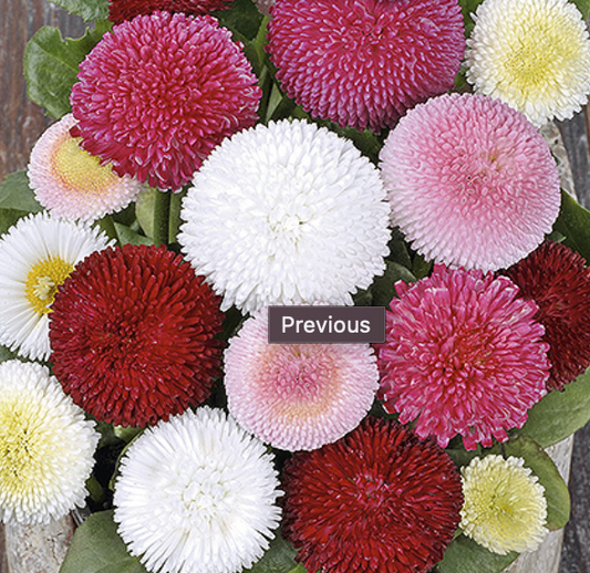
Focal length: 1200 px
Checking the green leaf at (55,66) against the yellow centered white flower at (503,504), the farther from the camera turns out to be the green leaf.
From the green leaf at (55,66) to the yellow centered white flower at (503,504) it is 17.9 cm.
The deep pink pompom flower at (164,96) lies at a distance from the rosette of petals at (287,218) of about 4.1 cm.
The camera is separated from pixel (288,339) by 27.8 cm.
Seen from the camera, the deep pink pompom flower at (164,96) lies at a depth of 28.1 cm.
